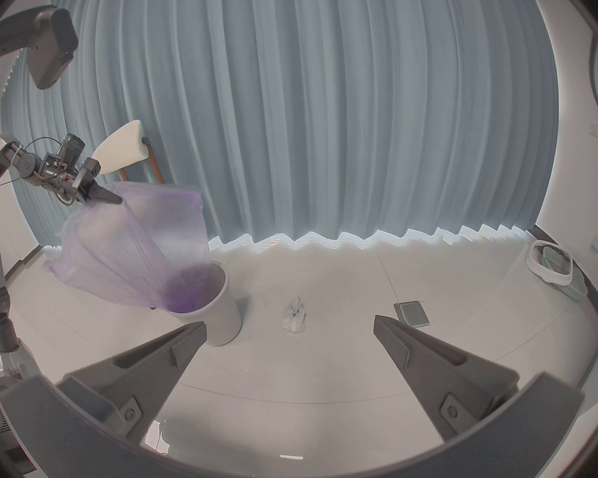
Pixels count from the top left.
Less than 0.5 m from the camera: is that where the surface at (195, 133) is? Nope.
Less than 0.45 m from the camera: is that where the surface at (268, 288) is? Nope.
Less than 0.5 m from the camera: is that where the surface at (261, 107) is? Nope.
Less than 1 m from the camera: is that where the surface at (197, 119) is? Yep.
